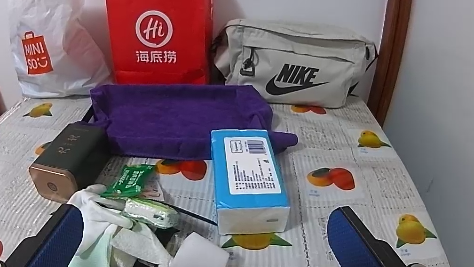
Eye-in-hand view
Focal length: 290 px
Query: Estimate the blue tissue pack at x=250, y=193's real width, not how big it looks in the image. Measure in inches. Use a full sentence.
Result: To fit around the blue tissue pack at x=250, y=193, the fingers should spread 3.5 in.
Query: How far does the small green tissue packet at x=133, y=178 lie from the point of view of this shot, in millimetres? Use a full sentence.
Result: From the lens, the small green tissue packet at x=133, y=178 is about 408 mm away.
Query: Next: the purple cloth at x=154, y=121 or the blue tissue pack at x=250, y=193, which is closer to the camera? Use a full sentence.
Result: Between the purple cloth at x=154, y=121 and the blue tissue pack at x=250, y=193, the lens is nearest to the blue tissue pack.
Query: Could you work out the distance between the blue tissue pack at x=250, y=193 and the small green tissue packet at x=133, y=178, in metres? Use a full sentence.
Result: The straight-line distance between the blue tissue pack at x=250, y=193 and the small green tissue packet at x=133, y=178 is 0.173 m.
